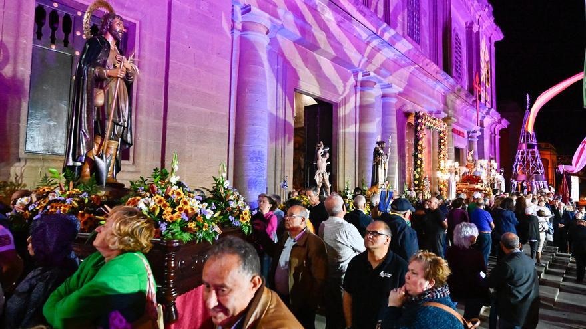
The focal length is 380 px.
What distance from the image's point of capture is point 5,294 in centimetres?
290

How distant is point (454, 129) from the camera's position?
1017 inches

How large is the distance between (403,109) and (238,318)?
18311mm

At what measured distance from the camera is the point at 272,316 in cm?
168

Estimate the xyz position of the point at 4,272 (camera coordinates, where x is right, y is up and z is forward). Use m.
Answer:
(-2.24, -0.84, 2.92)

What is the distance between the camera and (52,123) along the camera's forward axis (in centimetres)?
695

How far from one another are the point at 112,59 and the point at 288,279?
12.6 feet

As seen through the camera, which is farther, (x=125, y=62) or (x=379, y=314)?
(x=125, y=62)

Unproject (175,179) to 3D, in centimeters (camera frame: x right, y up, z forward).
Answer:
(-129, -16, 413)

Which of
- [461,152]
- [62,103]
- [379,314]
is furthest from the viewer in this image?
[461,152]

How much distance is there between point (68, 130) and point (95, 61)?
37.6 inches

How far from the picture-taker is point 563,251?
41.6 feet

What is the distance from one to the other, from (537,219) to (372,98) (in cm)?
813

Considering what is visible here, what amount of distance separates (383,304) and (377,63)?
14608 mm

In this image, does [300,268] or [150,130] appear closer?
[300,268]

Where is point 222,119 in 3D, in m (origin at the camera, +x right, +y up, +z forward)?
(-1.73, 1.12, 9.28)

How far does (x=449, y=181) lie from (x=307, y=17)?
12.6 meters

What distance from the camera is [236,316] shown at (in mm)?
1689

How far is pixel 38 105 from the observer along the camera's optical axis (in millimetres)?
6801

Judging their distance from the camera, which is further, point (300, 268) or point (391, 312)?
point (300, 268)

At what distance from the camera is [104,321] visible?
217 centimetres

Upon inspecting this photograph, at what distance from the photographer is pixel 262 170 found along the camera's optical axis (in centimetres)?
1031

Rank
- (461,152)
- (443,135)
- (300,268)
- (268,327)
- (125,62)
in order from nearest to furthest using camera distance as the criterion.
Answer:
(268,327), (300,268), (125,62), (443,135), (461,152)
